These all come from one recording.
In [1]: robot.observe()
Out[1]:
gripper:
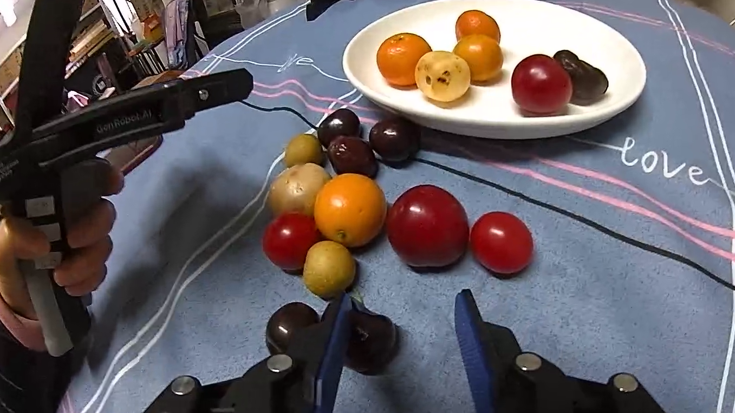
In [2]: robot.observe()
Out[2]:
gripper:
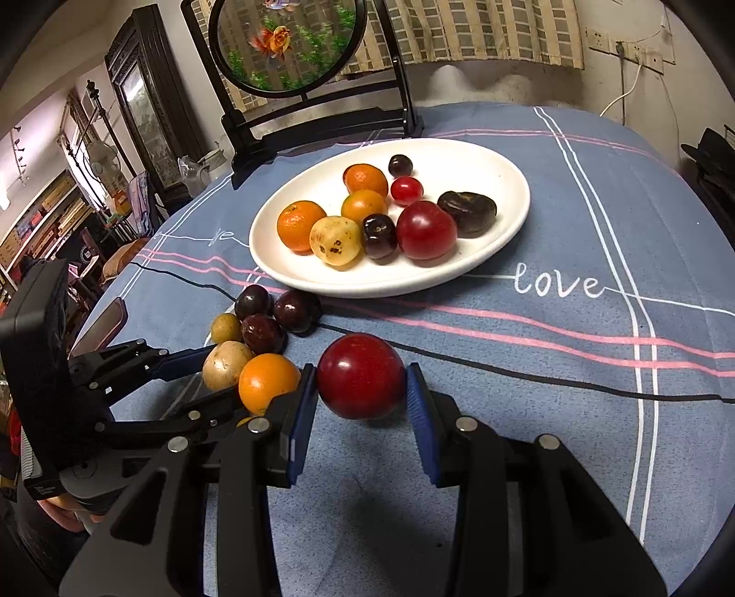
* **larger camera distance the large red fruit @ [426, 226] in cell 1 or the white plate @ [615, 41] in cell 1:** The white plate
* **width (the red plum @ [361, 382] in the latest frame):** 3.6 cm
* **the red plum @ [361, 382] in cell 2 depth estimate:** 10.5 cm
